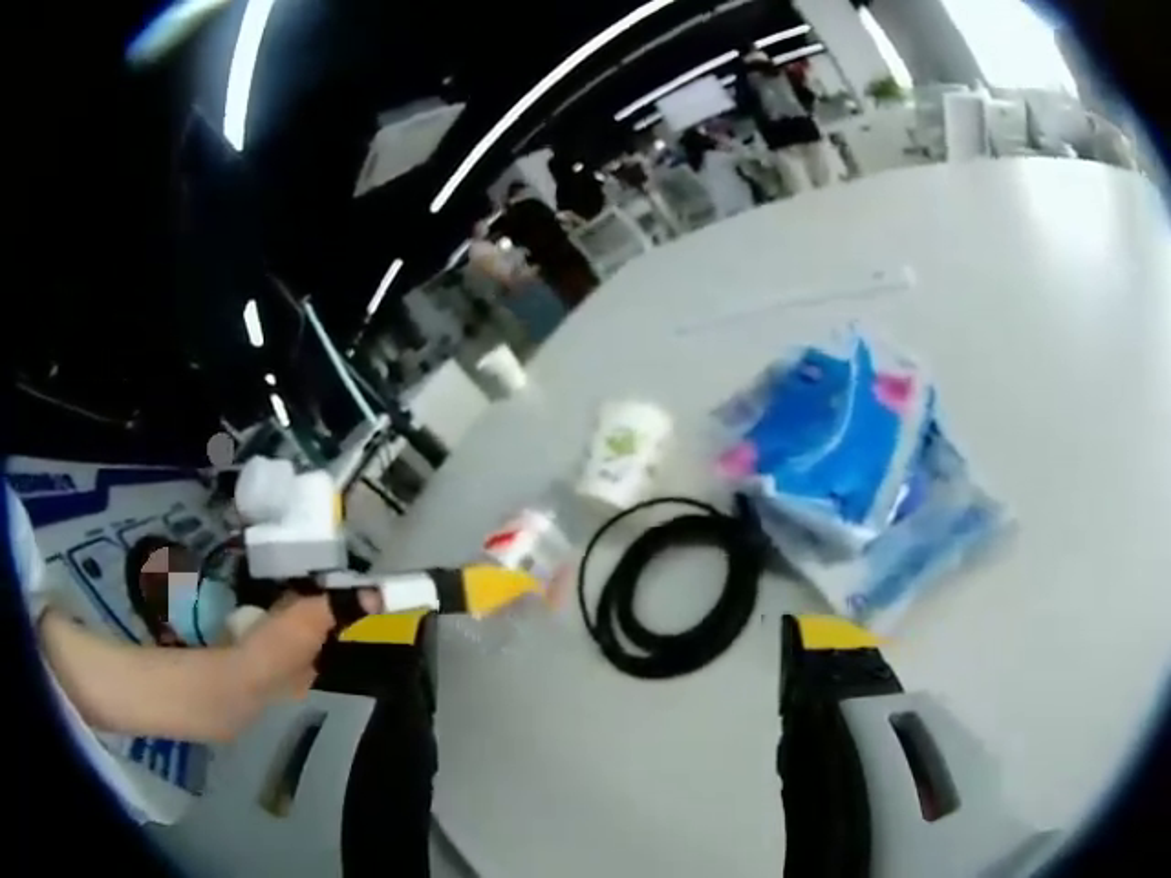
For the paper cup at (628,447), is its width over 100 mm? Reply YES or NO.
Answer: NO
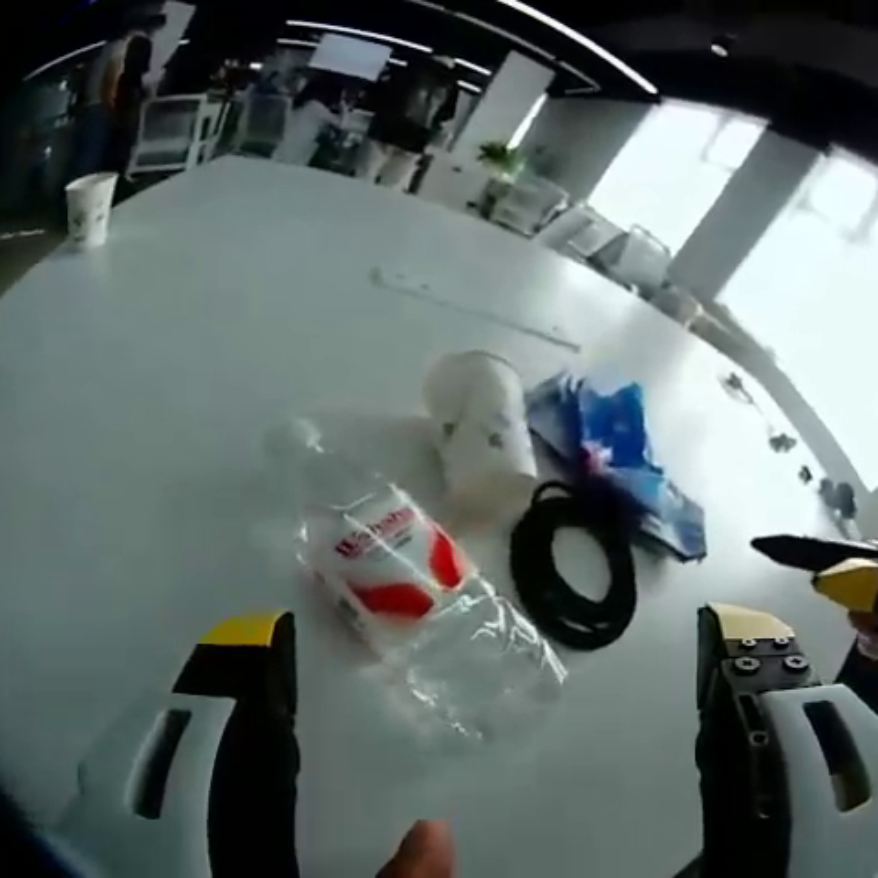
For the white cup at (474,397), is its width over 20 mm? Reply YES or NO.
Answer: YES
